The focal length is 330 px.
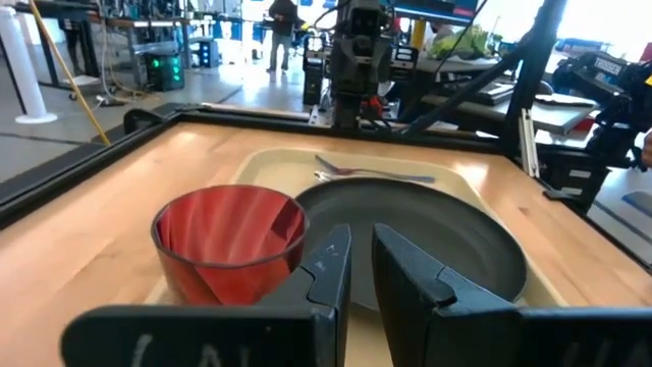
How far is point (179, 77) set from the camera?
16.242ft

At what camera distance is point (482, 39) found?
1.07m

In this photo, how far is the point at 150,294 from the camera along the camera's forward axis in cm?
26.4

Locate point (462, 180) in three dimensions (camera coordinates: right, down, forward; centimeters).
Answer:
(21.6, -1.0, 53.1)

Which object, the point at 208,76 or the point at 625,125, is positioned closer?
the point at 625,125

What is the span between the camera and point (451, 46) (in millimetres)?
1073

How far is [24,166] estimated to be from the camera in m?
2.33

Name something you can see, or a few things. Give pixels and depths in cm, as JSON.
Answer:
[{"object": "cup", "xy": [229, 240], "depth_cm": 24.1}]

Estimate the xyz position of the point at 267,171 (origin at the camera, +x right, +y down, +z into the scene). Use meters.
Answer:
(-0.099, -0.025, 0.536)

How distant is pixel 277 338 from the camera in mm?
35

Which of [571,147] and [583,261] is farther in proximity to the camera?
[571,147]

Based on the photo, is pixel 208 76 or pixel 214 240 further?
pixel 208 76

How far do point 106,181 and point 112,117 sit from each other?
3711 mm

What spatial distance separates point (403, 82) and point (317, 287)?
561mm

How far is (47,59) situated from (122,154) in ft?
16.70

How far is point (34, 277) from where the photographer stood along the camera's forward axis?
29.5 cm

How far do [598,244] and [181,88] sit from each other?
5.41 meters

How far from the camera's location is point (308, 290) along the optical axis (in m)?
0.06
